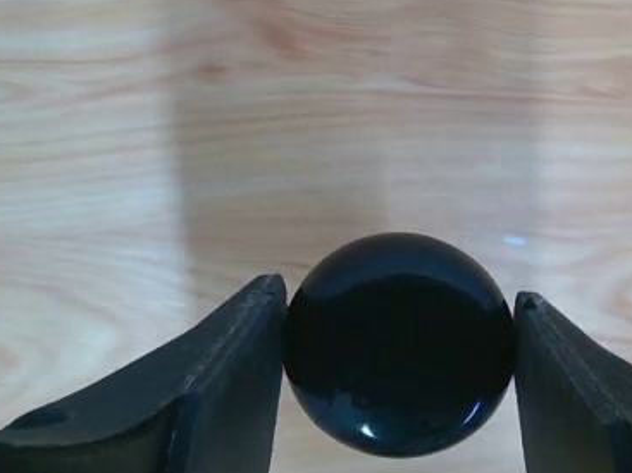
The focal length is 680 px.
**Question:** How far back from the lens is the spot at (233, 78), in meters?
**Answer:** 0.190

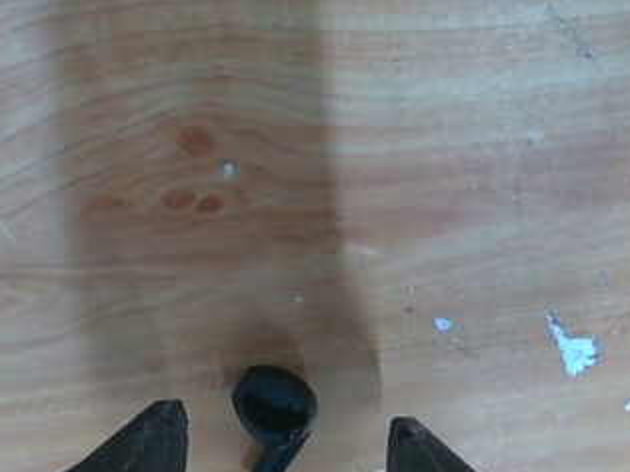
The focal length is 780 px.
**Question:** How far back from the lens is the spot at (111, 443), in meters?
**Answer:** 0.116

